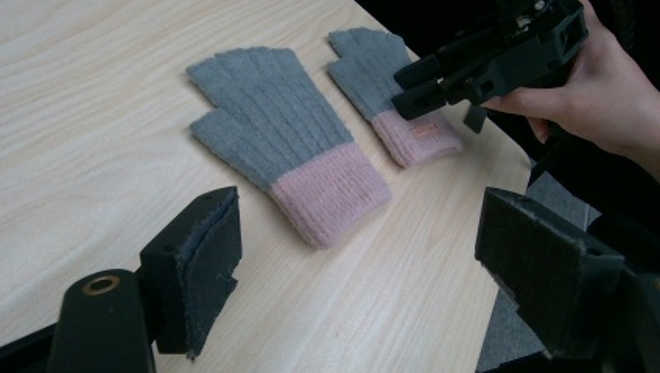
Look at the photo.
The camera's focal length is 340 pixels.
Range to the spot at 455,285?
9.8 inches.
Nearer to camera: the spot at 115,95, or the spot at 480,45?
The spot at 115,95.
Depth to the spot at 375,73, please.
12.0 inches.
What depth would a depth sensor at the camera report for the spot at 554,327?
2.8 inches.
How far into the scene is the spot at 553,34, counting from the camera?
8.6 inches.
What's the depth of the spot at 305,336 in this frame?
7.5 inches.
